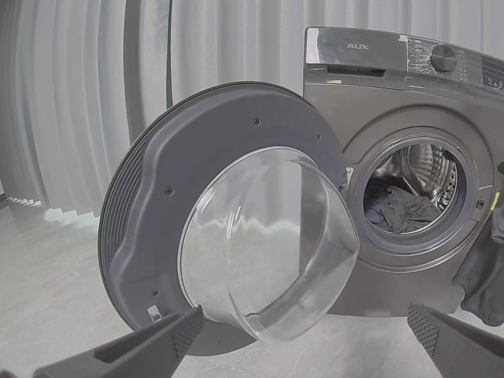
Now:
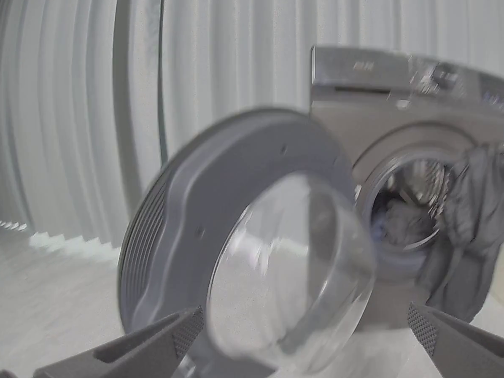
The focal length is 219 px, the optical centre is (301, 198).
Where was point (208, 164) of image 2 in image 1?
[179, 131]
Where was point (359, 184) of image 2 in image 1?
[352, 165]
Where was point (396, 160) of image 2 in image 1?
[392, 143]
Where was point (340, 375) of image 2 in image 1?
[326, 357]
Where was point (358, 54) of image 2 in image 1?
[351, 34]
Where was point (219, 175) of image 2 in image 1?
[189, 141]
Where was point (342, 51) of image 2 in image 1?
[336, 31]
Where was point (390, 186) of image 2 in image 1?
[391, 172]
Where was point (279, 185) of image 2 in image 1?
[253, 156]
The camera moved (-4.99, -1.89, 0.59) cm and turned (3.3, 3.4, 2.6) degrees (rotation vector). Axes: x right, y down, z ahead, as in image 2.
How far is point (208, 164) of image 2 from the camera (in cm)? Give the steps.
Same point in image 1: (179, 131)
Lens distortion: too large to triangulate
Depth: about 17.6 cm
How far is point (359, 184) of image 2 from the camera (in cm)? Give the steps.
Same point in image 1: (352, 165)
Lens distortion: small
Without the rotation = (352, 165) rotated by (-3.3, -3.4, -2.6) degrees = (337, 176)
Parallax in x = 337 - 359 = -22 px
Pixels from centre = 337 - 301 = 36 px
Depth = (focal length * move right - pixels from centre * move ahead) / parallax = (219 * (-4.99) - 36 * 0.59) / (-22) = (-1092.81 - 21.24) / (-22) = -1114.05 / (-22) = 50.6 cm
